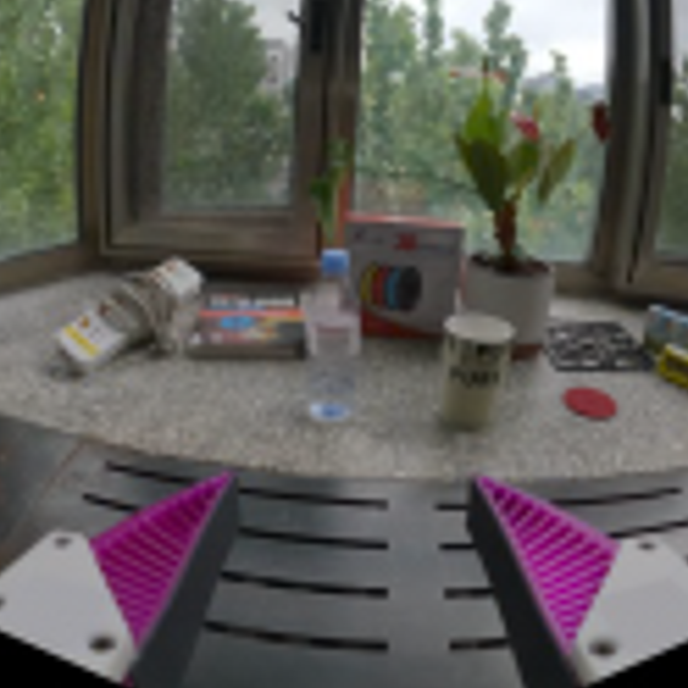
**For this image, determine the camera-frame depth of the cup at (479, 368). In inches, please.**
It's roughly 22.9in from the lens.

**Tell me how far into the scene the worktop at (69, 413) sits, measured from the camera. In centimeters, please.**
The camera is 58.2cm from the worktop at (69, 413).

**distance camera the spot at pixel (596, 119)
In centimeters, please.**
It's roughly 69.4cm from the lens.

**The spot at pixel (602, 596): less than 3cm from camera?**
No

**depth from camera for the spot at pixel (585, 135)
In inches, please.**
40.5in.

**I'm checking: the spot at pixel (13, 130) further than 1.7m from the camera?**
No

